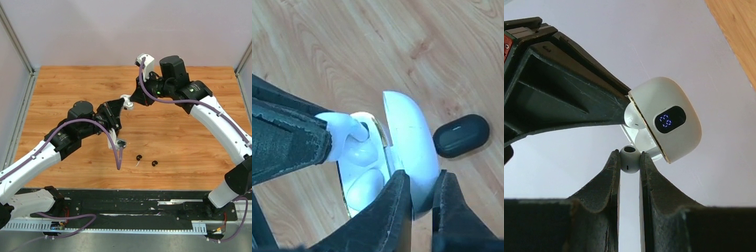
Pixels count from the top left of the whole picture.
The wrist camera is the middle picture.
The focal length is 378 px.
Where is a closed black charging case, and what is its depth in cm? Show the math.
Position in the image: (461, 135)
Endpoints: (455, 119), (469, 152)
Apparent span = √((469 − 455)² + (152 − 119)²) = 36 px
Physical span ≈ 3.9 cm
Distance from the camera = focal length × physical span / apparent span = 378 × 3.9 / 36 = 41.0 cm
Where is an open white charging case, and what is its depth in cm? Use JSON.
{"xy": [410, 141], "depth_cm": 13.8}
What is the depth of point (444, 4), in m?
0.486
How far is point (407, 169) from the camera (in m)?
0.136
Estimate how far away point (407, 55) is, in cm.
48.3
